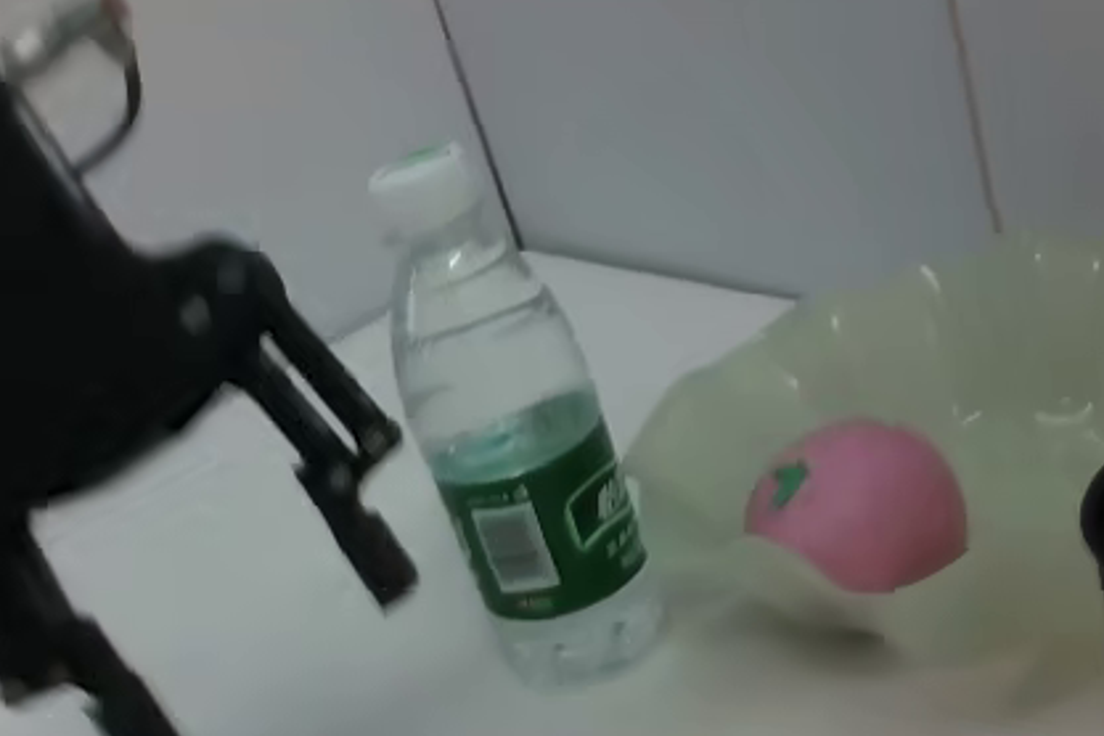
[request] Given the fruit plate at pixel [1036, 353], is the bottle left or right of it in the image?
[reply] left
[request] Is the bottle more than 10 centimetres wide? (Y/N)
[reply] N
